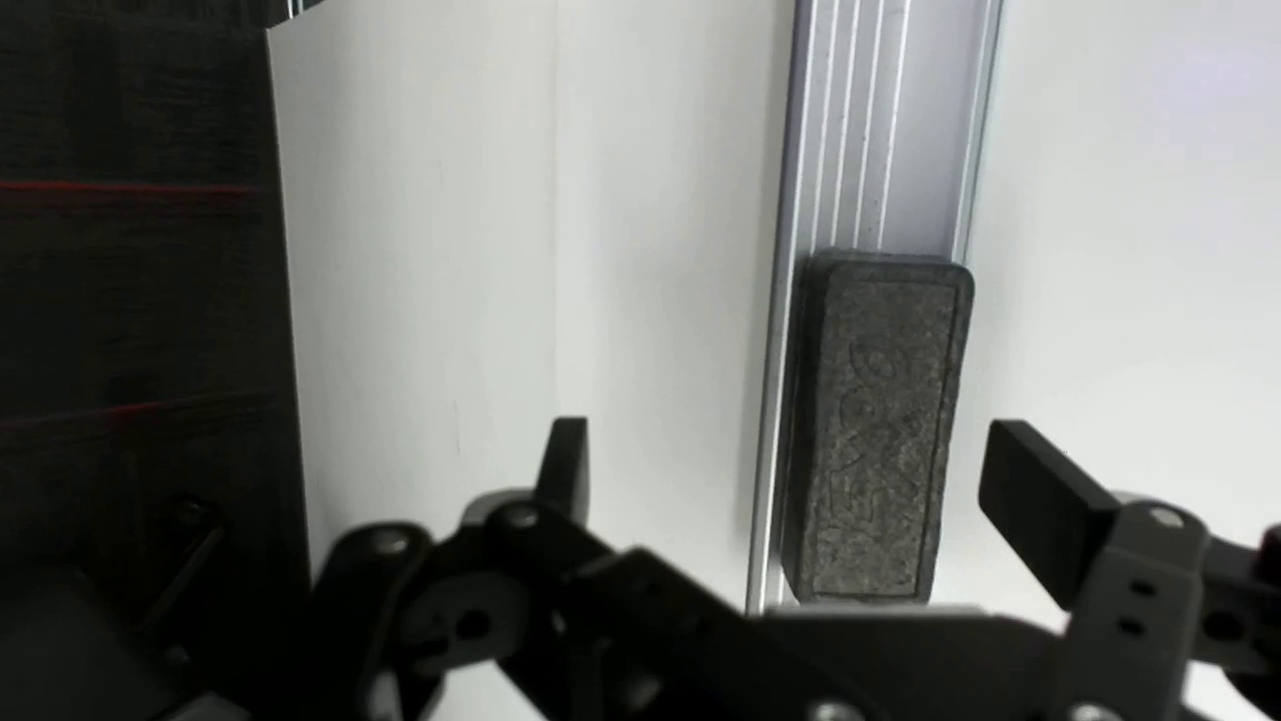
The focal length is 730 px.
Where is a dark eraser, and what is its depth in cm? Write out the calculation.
Position in the image: (887, 301)
Edge pixels: (791, 422), (948, 440)
Size in the image = √((948 − 791)² + (440 − 422)²) = 158 px
True size ≈ 5.2 cm
Depth = focal length × true size ÷ size in the image = 730 × 5.2 ÷ 158 = 24.0 cm
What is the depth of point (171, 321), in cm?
99.7
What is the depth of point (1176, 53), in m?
0.218
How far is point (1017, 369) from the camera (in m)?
0.262
